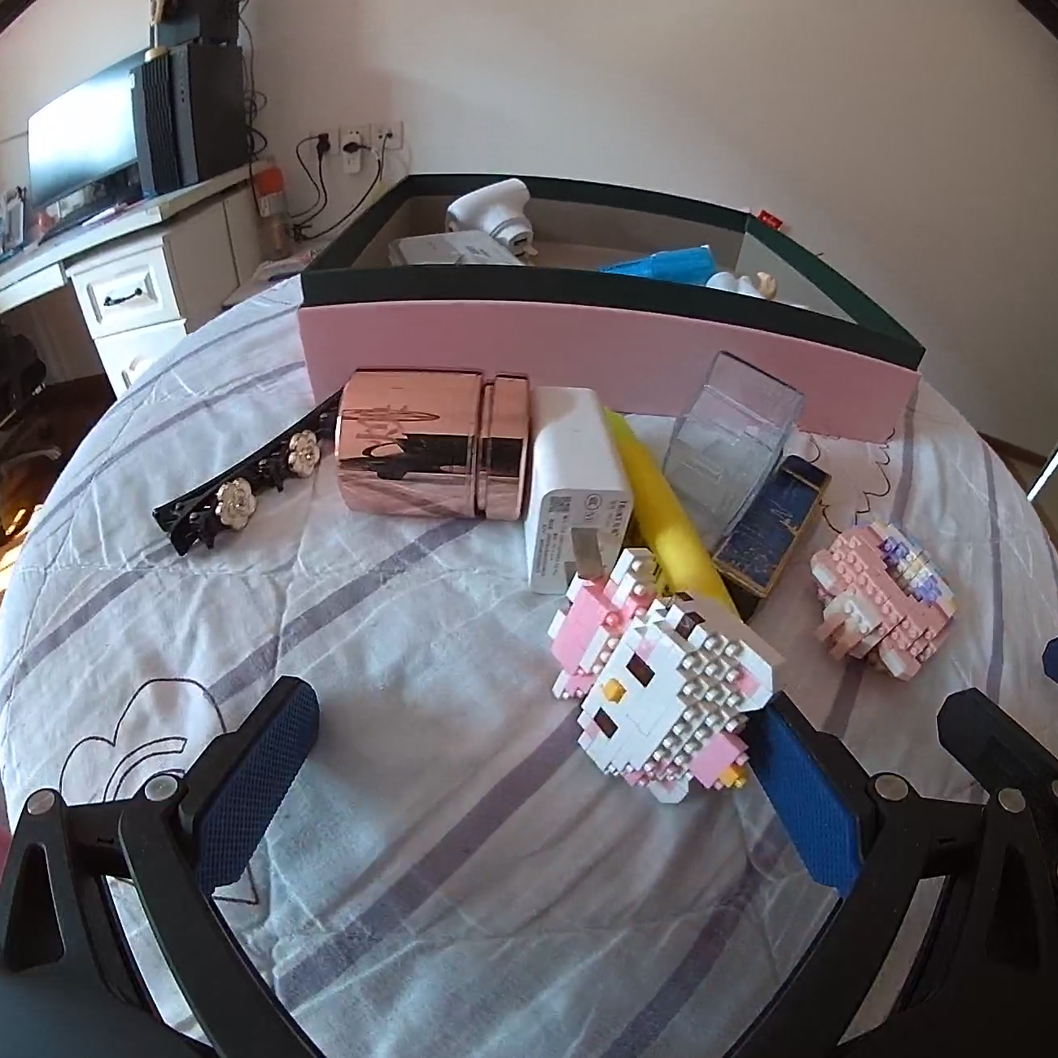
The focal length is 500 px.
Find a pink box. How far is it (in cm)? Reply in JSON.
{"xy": [598, 349], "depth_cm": 18.0}
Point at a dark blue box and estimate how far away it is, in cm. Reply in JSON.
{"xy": [767, 530], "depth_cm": 14.6}
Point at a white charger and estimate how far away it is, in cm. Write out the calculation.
Position in the image: (578, 487)
Opposite edges: (531, 489), (632, 496)
Apparent span = sqrt((632 - 531)**2 + (496 - 489)**2) = 101 px
Actual span ~ 2.4 cm
Depth = focal length * actual span / apparent span = 500 * 2.4 / 101 = 11.9 cm
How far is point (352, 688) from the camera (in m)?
0.115
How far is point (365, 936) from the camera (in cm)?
7.5
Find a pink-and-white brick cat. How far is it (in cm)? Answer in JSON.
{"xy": [662, 684], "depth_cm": 8.9}
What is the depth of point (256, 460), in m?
0.152
